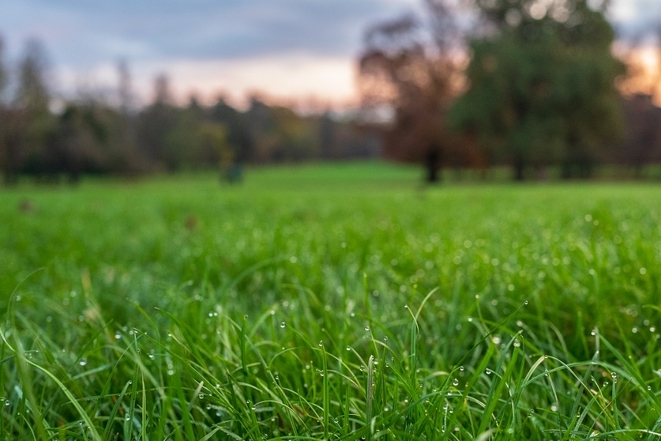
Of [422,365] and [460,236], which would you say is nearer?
[422,365]

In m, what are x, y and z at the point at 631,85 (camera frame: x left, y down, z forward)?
(-22.09, -9.89, 42.81)

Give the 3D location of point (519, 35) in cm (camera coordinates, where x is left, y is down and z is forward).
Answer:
(-991, -966, 3127)

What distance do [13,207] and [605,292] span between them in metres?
8.71

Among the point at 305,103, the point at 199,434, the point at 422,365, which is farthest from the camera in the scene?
the point at 305,103

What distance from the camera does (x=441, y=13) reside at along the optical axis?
37394 mm

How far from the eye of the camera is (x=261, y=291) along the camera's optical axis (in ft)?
8.81

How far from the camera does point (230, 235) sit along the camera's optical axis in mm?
4073

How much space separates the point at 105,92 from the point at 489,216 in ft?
192

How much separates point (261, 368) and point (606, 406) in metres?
0.81

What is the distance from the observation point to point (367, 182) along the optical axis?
35.7 meters

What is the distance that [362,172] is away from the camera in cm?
5820

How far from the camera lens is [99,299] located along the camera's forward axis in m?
2.43

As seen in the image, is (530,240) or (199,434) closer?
(199,434)

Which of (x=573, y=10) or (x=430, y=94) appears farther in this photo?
(x=430, y=94)

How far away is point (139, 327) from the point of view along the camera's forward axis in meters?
1.98

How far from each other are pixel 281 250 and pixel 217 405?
2.03 meters

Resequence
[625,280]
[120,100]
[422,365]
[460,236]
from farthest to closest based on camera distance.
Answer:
1. [120,100]
2. [460,236]
3. [625,280]
4. [422,365]

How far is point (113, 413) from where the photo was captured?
3.86 feet

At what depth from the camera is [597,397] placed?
3.97 feet

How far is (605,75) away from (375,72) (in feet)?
51.0

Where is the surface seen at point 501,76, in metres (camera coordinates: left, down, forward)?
(-8.29, -6.93, 28.75)

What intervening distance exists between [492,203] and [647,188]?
32.7ft
